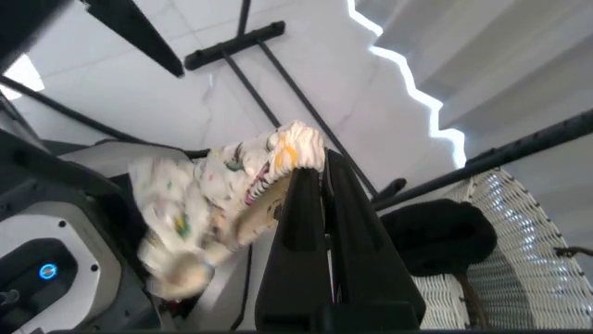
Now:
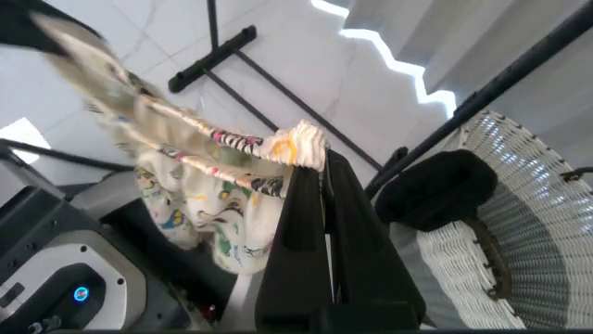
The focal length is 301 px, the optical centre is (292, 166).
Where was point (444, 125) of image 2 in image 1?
[454, 172]
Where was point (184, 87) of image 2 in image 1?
[200, 66]
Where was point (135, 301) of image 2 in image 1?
[105, 292]
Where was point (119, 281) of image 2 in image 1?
[93, 267]
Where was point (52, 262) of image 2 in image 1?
[24, 230]
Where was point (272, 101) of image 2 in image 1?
[285, 102]
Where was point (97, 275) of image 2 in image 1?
[70, 255]
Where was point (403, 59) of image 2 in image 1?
[424, 90]
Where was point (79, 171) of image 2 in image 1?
[72, 128]
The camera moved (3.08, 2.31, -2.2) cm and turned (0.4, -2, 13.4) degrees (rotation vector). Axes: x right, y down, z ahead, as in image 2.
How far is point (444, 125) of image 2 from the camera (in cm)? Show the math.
Same point in image 1: (454, 172)
Lens distortion: small
With the camera's turn undone = (454, 172) rotated by (-0.4, 2, -13.4) degrees = (465, 135)
Parallax in x = 465 - 444 = 21 px
Pixels from centre = 465 - 292 = 173 px
Depth = (focal length × move right - pixels from centre × move ahead) / parallax = (301 × 3.08 - 173 × (-2.2)) / 21 = (927.08 - (-380.6)) / 21 = 1307.68 / 21 = 62.3 cm
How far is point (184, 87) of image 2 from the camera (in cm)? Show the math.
Same point in image 1: (200, 66)
Lens distortion: small
With the camera's turn undone = (200, 66) rotated by (-0.4, 2, -13.4) degrees = (191, 92)
Parallax in x = 191 - 184 = 7 px, too small to triangulate
Estimated depth ≈ 102.9 cm
